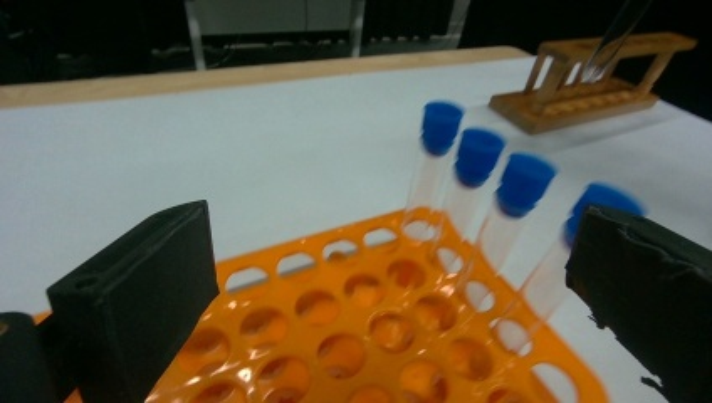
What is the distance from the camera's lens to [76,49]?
5.348 ft

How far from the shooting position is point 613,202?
0.09 m

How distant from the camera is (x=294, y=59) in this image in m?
2.06

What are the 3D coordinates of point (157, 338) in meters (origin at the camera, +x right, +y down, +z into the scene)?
(-0.036, 0.025, 0.066)

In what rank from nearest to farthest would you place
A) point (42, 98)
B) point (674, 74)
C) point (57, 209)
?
point (57, 209), point (42, 98), point (674, 74)

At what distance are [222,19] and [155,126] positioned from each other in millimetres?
1491

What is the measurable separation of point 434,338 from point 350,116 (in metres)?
0.28

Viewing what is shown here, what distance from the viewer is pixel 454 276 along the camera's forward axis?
172 mm

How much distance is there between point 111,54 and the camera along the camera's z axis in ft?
5.07

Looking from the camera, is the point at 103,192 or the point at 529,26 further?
the point at 529,26

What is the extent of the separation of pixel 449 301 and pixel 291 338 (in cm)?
7.0

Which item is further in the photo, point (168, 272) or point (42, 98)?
point (42, 98)

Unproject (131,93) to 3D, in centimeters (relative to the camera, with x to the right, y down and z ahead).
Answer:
(-25.0, -12.2, 40.4)

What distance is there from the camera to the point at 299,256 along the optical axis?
0.19 m

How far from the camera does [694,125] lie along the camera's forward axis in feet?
1.51

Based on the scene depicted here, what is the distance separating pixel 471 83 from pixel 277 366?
448mm

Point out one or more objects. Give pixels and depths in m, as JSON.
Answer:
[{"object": "rack", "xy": [353, 336], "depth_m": 0.144}]

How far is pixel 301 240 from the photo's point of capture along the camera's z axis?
0.18 m
